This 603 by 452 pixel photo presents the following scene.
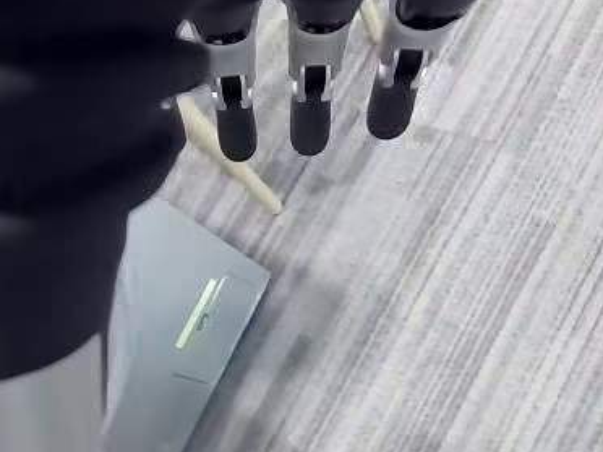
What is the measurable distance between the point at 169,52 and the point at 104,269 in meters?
0.030

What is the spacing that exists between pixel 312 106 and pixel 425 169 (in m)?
0.632

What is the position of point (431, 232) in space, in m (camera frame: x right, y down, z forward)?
(0.173, 0.009, 0.730)

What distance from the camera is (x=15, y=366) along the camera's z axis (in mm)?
63

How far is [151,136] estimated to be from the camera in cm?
6.2

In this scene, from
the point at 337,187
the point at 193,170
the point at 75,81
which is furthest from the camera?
the point at 193,170

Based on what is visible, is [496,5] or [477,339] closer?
[477,339]

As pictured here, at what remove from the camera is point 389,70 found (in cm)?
15.3

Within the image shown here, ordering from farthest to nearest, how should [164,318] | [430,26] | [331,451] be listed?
[331,451]
[164,318]
[430,26]

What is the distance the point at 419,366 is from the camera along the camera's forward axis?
65.6 centimetres

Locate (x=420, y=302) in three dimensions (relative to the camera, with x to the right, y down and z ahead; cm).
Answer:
(15.0, 9.8, 69.1)

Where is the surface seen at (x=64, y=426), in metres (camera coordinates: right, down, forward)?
(-0.036, 0.031, 0.074)

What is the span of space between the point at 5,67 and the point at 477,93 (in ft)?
2.734

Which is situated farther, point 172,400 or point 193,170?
point 193,170

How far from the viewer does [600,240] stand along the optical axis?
0.659 metres

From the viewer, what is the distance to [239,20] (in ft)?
0.417

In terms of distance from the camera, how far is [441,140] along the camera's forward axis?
792mm

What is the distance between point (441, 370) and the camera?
648 mm

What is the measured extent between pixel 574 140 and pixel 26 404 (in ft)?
2.535

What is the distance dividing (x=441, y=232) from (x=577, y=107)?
240 mm

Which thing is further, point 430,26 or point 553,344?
point 553,344

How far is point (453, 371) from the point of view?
643 millimetres

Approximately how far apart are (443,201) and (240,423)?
41.3 centimetres
